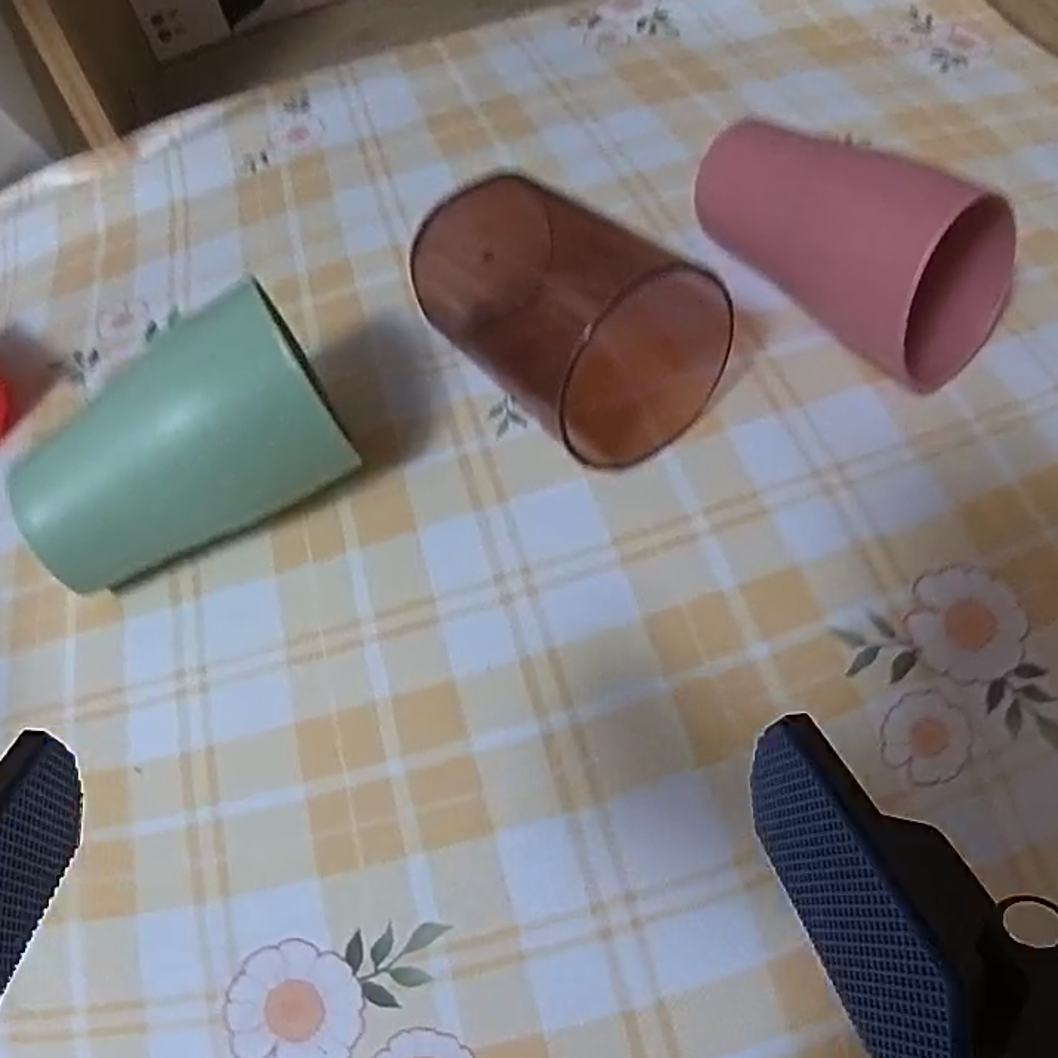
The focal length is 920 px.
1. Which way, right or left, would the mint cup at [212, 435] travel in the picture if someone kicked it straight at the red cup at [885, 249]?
right
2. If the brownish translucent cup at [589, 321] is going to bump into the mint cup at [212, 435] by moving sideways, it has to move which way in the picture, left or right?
left
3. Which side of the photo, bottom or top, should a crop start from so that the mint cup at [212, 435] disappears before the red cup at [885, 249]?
bottom
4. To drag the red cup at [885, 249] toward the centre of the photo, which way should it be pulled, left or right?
left
